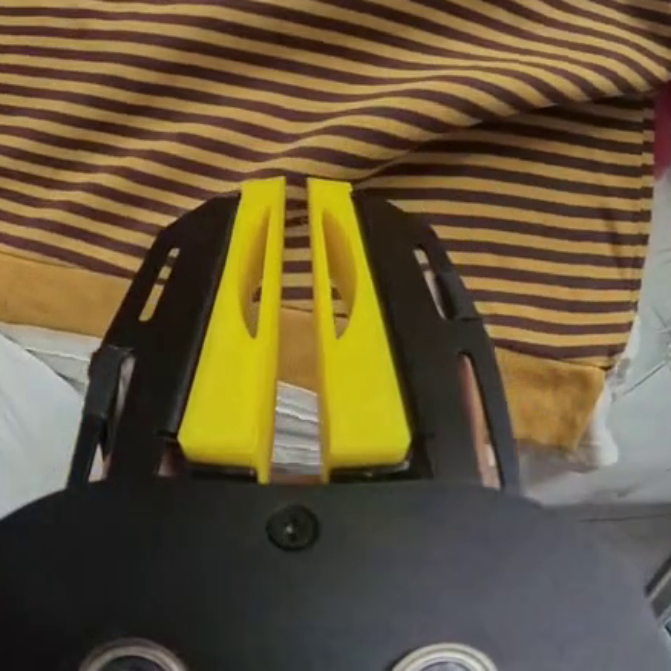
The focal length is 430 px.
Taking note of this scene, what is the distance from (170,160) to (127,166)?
0.03 m

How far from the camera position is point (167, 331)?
77 millimetres

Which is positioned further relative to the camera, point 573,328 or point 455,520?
point 573,328

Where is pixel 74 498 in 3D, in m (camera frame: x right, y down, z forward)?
(-0.034, 0.025, 0.052)

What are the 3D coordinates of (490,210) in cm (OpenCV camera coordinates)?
(8.1, -5.9, 20.7)

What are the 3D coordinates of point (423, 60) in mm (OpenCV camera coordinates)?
(47, -130, 177)

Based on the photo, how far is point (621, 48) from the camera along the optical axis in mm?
166

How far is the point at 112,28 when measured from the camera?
6.53 inches

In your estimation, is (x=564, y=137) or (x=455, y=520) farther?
(x=564, y=137)

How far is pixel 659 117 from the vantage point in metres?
0.20

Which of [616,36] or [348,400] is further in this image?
[616,36]

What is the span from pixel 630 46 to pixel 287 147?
0.20m

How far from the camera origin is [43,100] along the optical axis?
177mm

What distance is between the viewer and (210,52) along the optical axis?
0.17 meters

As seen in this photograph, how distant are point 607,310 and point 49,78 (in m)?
0.34

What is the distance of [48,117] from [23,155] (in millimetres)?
28

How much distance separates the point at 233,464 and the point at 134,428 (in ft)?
0.06

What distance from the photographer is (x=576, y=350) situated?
0.22 metres

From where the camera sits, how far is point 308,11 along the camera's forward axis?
0.16 meters

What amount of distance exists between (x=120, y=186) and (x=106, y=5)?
108 millimetres

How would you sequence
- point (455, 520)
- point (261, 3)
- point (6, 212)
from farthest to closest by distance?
point (6, 212)
point (261, 3)
point (455, 520)

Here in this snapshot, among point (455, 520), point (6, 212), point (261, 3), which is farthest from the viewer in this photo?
point (6, 212)

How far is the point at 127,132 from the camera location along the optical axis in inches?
7.37
